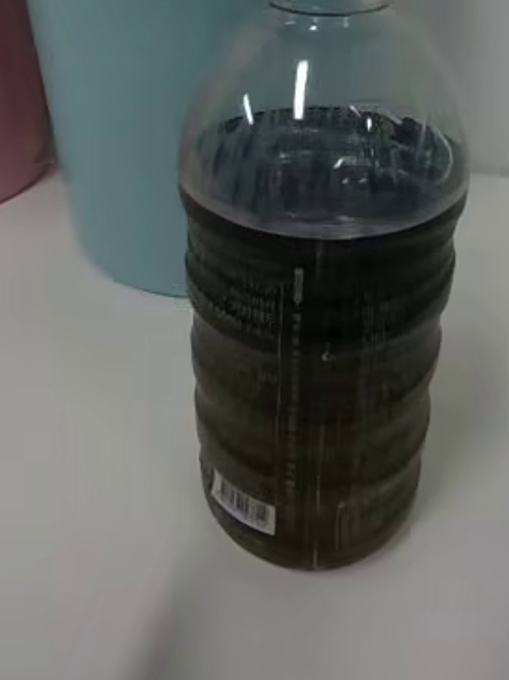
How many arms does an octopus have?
Eight

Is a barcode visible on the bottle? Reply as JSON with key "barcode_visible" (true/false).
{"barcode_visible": true}

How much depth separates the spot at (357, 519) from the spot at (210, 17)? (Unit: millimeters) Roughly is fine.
45 millimeters behind.

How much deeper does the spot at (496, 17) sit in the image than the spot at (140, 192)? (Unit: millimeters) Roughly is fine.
By about 71 millimeters.

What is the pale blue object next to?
A clear plastic bottle

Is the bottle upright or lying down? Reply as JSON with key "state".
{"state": "upright"}

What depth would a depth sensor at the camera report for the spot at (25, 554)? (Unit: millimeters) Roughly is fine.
I'd say 230 millimeters.

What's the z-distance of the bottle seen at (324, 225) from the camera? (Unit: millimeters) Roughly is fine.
That's 148 millimeters.

